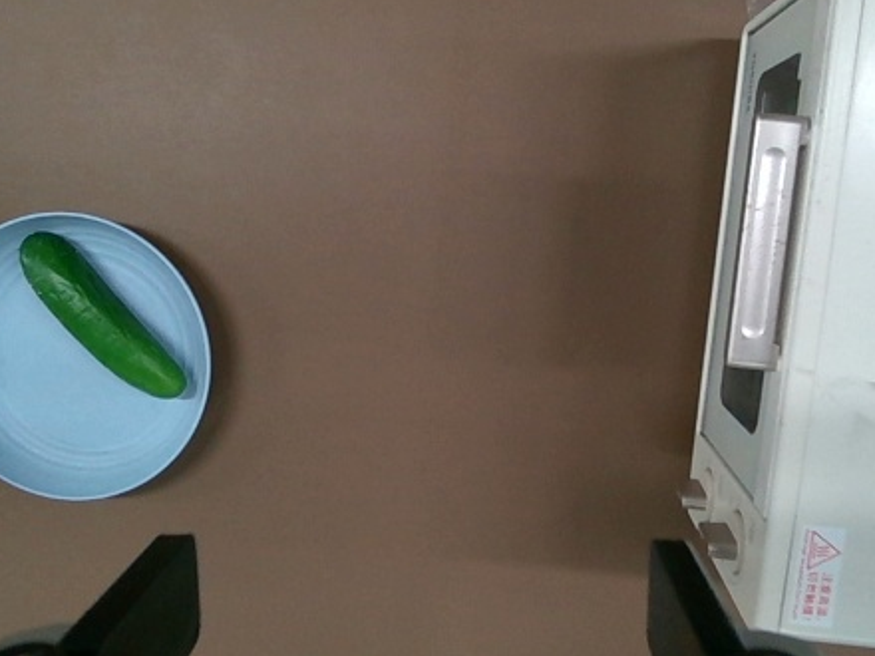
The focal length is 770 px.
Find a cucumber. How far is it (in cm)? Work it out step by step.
Position in the image: (102, 315)
Endpoints: (26, 238), (168, 398)
Apparent size = √((168 - 26)² + (398 - 238)²) = 214 px
Real size ≈ 15.7 cm
Depth = focal length × real size / apparent size = 770 × 15.7 / 214 = 56.5 cm
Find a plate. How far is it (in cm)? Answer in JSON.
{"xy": [42, 396], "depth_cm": 60.6}
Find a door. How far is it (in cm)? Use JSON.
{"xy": [730, 396], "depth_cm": 48.9}
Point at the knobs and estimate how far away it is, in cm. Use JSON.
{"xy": [718, 547], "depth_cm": 44.7}
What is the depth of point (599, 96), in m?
0.581
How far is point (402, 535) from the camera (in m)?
0.615
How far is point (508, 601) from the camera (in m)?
0.617
